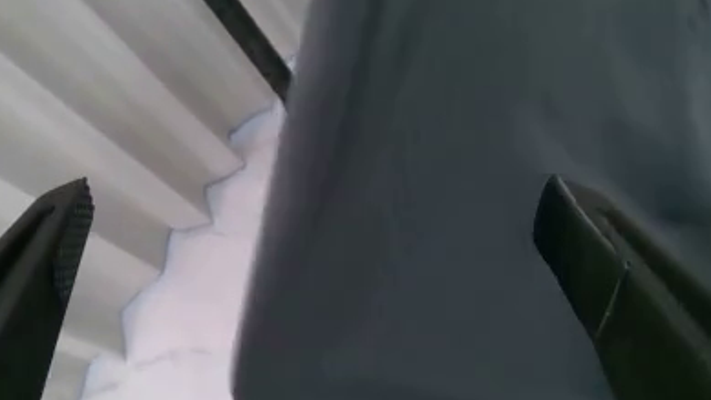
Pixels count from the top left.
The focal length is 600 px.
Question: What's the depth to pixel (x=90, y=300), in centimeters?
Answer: Roughly 141.8 centimeters.

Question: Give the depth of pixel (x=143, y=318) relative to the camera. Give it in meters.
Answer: Roughly 1.485 meters.

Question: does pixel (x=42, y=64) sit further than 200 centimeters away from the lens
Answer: No.

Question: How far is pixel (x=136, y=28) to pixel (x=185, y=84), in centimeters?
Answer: Roughly 19.9 centimeters.

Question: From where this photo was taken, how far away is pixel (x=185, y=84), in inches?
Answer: Roughly 57.1 inches.

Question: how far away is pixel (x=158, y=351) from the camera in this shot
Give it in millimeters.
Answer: Roughly 1414 millimeters.

